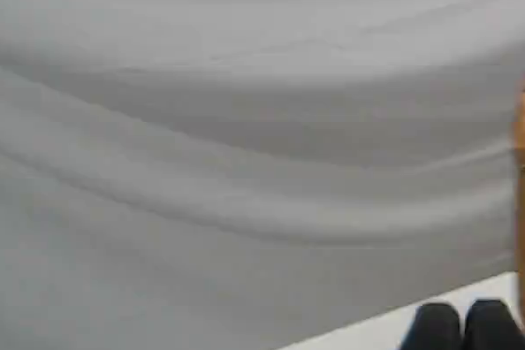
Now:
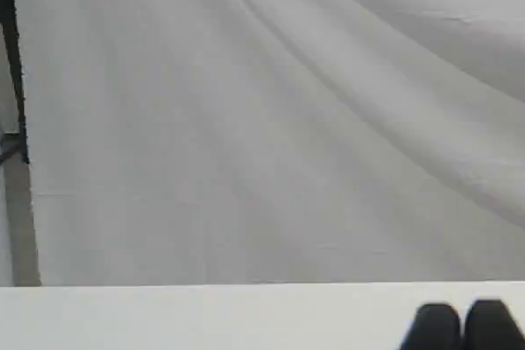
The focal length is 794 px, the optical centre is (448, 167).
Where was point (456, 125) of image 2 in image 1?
[171, 175]
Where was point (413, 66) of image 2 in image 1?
[106, 127]
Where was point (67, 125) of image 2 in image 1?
out of view
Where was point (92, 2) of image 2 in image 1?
out of view
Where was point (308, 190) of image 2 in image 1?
[22, 284]
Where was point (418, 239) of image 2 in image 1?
[163, 297]
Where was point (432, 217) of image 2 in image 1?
[172, 271]
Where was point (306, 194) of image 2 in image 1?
[21, 290]
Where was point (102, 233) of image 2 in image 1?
out of view
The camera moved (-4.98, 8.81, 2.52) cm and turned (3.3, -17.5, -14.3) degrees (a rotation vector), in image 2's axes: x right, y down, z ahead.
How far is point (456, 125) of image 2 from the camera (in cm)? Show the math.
Match in image 1: (171, 175)
Lens distortion: small
Corrected for the turn = (171, 175) rotated by (-3.3, 17.5, 14.3) degrees = (422, 183)
Shift in y = 183 - 125 = 58 px
Pixels from centre = 183 - 167 = 16 px
Depth = (focal length · move down - pixels from centre · move ahead) / shift = (794 · 8.81 - 16 · 2.52) / 58 = (6995.14 - 40.32) / 58 = 6954.82 / 58 = 119.9 cm
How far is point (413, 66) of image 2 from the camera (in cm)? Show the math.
Match in image 1: (106, 127)
Lens distortion: small
Corrected for the turn = (106, 127) rotated by (-3.3, 17.5, 14.3) degrees = (379, 126)
Shift in y = 126 - 66 = 60 px
Pixels from centre = 126 - 167 = -41 px
Depth = (focal length · move down - pixels from centre · move ahead) / shift = (794 · 8.81 - (-41) · 2.52) / 60 = (6995.14 - (-103.32)) / 60 = 7098.46 / 60 = 118.3 cm
